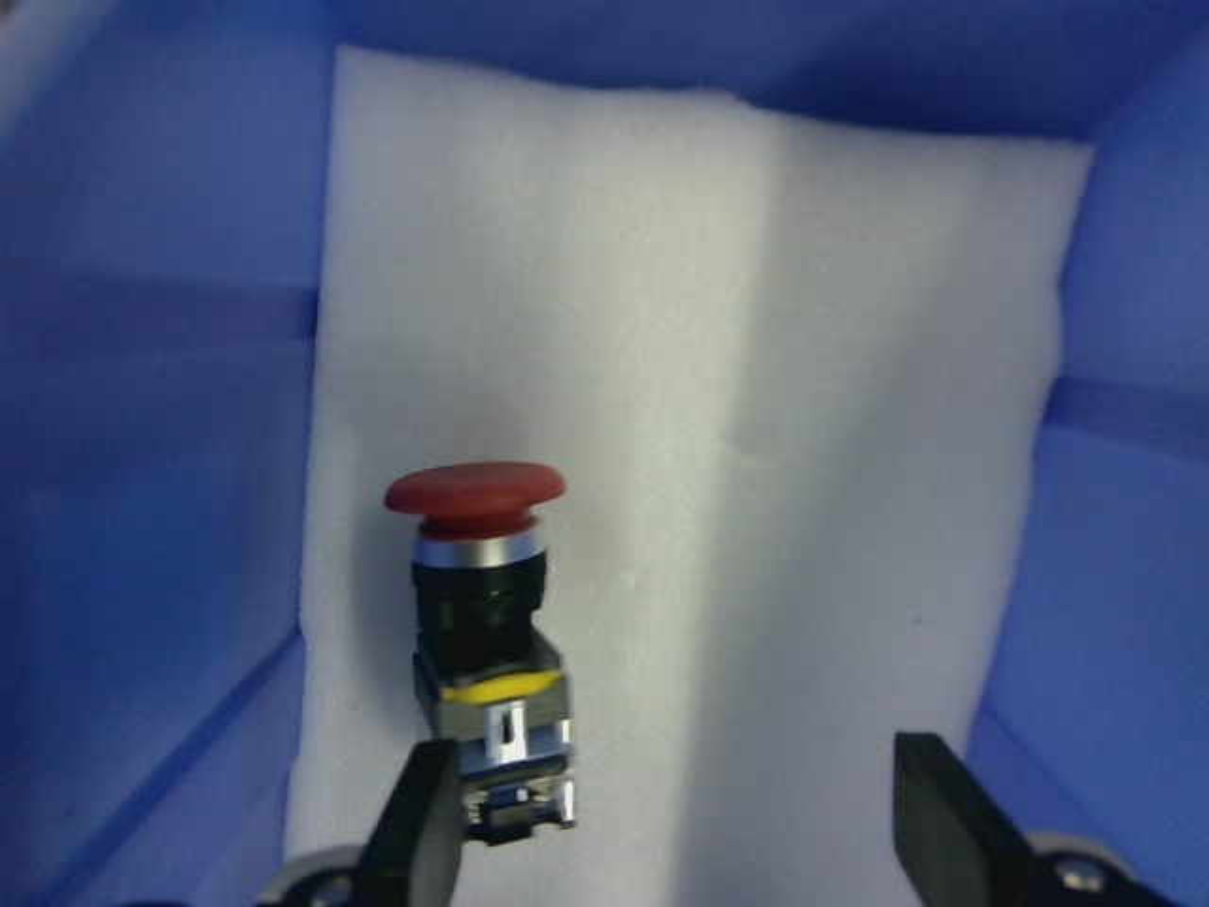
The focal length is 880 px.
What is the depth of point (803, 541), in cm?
21.6
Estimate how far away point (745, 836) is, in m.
0.227
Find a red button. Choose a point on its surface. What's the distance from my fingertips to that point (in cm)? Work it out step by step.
Where the fingertips would meet: pixel (672, 770), depth ≈ 16.0 cm
Red button: pixel (467, 501), depth ≈ 18.2 cm
Forward = object depth - fingertip depth = 18.2 - 16.0 = 2.2 cm
Right of the fingertips ≈ -4.1 cm
Down from the fingertips ≈ -4.8 cm
Distance = √(forward² + right² + down²) = √(2.2² + (-4.1)² + (-4.8)²) = 6.7 cm
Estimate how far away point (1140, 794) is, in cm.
16.8
